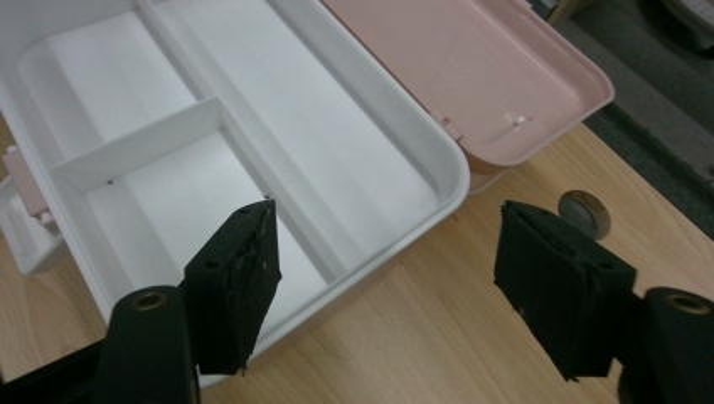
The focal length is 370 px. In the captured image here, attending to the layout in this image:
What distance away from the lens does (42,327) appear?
232mm

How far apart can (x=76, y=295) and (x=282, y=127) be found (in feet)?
0.60

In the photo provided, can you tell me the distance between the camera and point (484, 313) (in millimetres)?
272

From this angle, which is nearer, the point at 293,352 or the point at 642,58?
the point at 293,352

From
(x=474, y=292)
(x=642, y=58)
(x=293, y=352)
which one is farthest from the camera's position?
(x=642, y=58)

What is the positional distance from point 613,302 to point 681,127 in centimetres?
158.7

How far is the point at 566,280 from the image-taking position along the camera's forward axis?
7.0 cm

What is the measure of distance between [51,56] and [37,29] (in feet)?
0.05

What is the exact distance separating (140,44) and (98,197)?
3.96 inches

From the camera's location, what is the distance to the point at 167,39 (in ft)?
0.72

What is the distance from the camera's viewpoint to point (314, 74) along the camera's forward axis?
21.7 cm

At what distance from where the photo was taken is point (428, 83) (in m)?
0.24

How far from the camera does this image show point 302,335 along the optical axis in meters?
0.25

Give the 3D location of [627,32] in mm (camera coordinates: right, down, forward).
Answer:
(1056, -658, 1416)

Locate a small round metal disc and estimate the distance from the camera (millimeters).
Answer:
(583,209), 332 millimeters

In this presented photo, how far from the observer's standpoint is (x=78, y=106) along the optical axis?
20.5 cm

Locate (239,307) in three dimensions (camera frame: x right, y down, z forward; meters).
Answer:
(-0.022, 0.020, 0.070)
